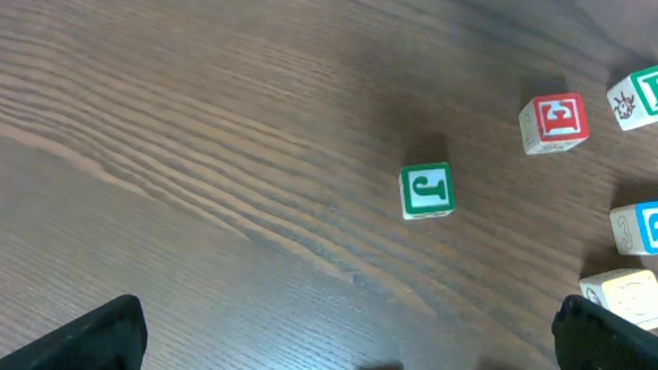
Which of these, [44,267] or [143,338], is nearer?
[143,338]

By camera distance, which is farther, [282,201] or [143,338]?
[282,201]

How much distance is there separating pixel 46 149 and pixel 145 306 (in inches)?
5.83

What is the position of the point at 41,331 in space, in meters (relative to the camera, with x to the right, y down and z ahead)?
(-0.202, 0.103, 0.306)

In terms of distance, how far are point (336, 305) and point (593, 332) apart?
0.710 feet

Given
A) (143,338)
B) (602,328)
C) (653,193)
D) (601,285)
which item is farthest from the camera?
(653,193)

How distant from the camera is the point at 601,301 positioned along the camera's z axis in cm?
24.1

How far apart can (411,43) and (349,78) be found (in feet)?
0.173

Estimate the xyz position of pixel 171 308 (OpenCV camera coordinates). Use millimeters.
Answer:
(-108, 84, 297)

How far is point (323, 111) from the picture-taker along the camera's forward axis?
308mm

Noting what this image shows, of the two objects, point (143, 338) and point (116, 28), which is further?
point (116, 28)

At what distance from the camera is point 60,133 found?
333 mm

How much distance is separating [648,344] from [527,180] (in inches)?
8.97

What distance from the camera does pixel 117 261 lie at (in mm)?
308

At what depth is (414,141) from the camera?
0.969 ft

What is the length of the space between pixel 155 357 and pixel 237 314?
0.063 m

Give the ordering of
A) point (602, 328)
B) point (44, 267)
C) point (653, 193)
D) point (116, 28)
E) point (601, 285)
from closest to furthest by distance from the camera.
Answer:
point (602, 328), point (601, 285), point (653, 193), point (44, 267), point (116, 28)

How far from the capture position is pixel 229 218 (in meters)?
0.303

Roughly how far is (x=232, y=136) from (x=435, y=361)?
208 millimetres

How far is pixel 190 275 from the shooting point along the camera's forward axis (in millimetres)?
299

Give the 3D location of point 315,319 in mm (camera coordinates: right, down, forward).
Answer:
(-8, 89, 283)

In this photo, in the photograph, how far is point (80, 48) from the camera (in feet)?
1.133

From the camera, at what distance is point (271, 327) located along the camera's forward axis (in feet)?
0.938
